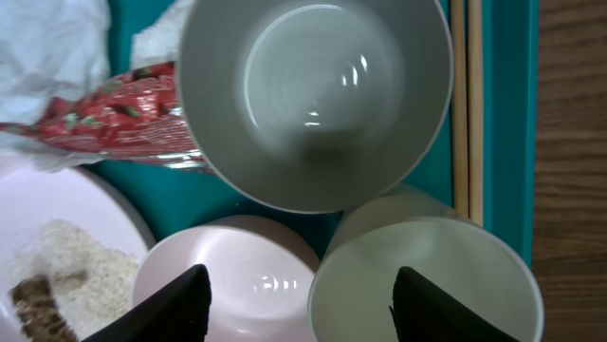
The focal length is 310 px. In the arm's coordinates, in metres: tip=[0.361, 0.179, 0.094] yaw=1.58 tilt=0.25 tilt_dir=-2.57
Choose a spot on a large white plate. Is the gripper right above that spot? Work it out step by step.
Large white plate: at (68, 195)
Going straight down, the gripper lands at: (323, 194)
Gap right in the picture ≈ -0.180 m
Gap up in the picture ≈ -0.009 m
Picture right, in the arm's axes = (cos(yaw), sin(yaw)) = (cos(1.58), sin(1.58)) = (-0.009, 1.000)
Picture up, in the arm's axes = (-sin(yaw), cos(yaw)) = (-1.000, -0.009)
Move = gap right × picture right + gap up × picture up = -0.180 × (-0.009, 1.000) + (-0.009) × (-1.000, -0.009) = (0.011, -0.180) m
Goal = tip + move = (0.361, 0.179) + (0.011, -0.180) = (0.372, -0.001) m
Distance to move = √(0.011² + (-0.180)²) = 0.180 m
Lined up (within 0.02 m)? 0.180 ≥ 0.02, so no
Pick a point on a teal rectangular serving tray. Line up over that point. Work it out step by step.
Teal rectangular serving tray: at (180, 199)
Going straight down, the gripper lands at: (323, 194)
Gap right in the picture ≈ -0.097 m
Gap up in the picture ≈ -0.010 m
Picture right, in the arm's axes = (cos(yaw), sin(yaw)) = (cos(1.58), sin(1.58)) = (-0.009, 1.000)
Picture up, in the arm's axes = (-sin(yaw), cos(yaw)) = (-1.000, -0.009)
Move = gap right × picture right + gap up × picture up = -0.097 × (-0.009, 1.000) + (-0.010) × (-1.000, -0.009) = (0.011, -0.097) m
Goal = tip + move = (0.361, 0.179) + (0.011, -0.097) = (0.372, 0.082) m
Distance to move = √(0.011² + (-0.097)²) = 0.098 m
Already lined up (within 0.02 m)? 0.098 ≥ 0.02, so no
